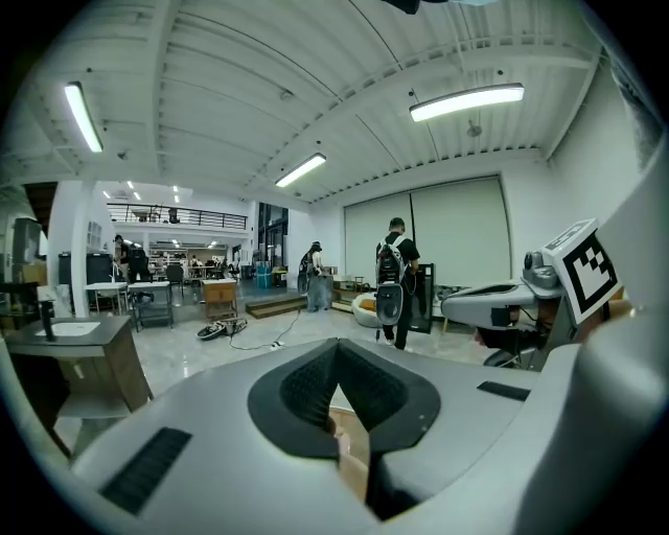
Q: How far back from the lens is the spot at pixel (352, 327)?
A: 258.0 centimetres
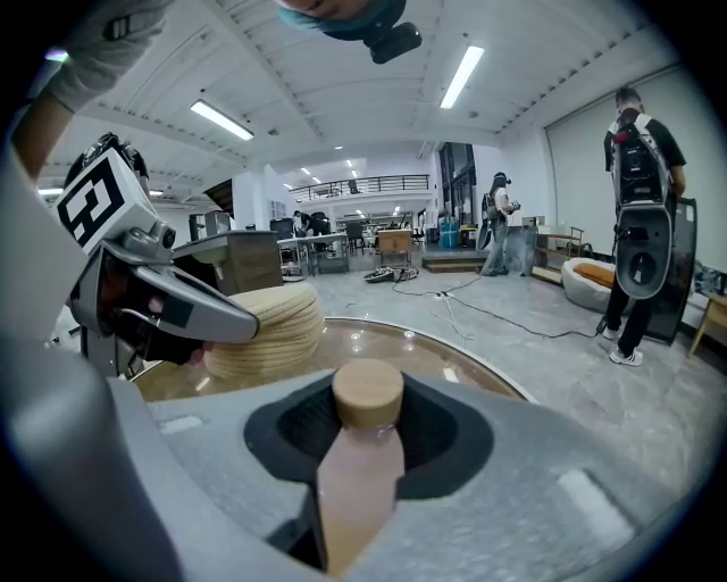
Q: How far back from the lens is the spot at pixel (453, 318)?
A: 122.6 centimetres
